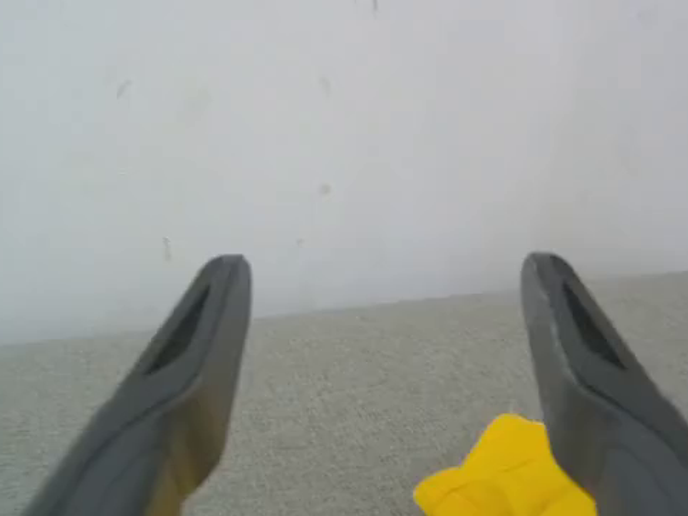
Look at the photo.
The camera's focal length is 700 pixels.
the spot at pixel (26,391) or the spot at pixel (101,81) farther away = the spot at pixel (101,81)
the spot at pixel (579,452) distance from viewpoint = 8.0 cm
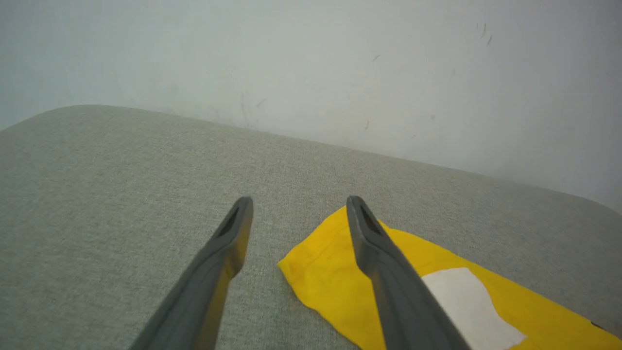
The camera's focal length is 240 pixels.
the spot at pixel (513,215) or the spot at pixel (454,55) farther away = the spot at pixel (454,55)
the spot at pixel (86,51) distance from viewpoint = 45.1 cm
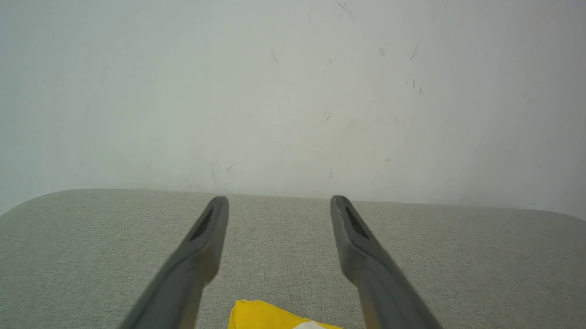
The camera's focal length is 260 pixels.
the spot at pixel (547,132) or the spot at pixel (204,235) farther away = the spot at pixel (547,132)
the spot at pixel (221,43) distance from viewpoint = 47.8 cm
